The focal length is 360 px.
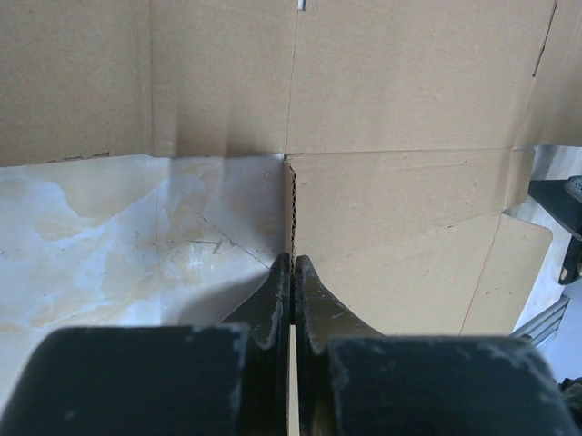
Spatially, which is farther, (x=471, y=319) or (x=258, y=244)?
(x=471, y=319)

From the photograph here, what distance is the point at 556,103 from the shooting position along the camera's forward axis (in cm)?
34.9

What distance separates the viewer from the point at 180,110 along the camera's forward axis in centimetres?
13.1

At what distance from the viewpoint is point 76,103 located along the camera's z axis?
0.110 metres

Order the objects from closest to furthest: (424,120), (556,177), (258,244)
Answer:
(258,244), (424,120), (556,177)

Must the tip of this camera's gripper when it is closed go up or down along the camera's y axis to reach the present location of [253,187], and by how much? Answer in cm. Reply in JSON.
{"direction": "up", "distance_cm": 3.3}

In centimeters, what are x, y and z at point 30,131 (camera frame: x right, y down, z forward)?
(-8.0, -2.6, 10.5)

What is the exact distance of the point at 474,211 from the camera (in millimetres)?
309

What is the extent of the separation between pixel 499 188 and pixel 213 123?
0.290 metres

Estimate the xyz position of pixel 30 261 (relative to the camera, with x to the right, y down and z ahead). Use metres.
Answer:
(-0.088, 0.014, 0.116)

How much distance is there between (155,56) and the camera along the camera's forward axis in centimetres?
12.0

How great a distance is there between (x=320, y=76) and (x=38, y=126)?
113 mm

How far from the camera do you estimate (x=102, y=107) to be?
4.52 inches

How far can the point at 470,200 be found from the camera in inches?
11.68

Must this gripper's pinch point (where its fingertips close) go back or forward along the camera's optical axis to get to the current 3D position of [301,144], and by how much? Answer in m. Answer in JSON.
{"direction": "forward", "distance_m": 0.021}

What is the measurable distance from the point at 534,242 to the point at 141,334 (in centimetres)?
41.7

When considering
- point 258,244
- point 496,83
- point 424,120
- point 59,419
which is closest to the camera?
point 59,419

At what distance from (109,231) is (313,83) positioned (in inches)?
4.21

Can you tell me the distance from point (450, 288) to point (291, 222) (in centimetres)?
21.8

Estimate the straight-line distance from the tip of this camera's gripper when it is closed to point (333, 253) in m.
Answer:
0.064

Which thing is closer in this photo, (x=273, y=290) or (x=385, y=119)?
(x=273, y=290)

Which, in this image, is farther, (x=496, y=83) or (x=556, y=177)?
(x=556, y=177)

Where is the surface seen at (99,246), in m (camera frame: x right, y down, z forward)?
(-0.071, 0.010, 0.128)

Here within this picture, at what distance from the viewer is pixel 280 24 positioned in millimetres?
144

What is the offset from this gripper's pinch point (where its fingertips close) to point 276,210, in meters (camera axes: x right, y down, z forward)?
(-0.010, -0.023, 0.025)

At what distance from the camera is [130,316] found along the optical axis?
0.144 metres

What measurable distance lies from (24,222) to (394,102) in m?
0.181
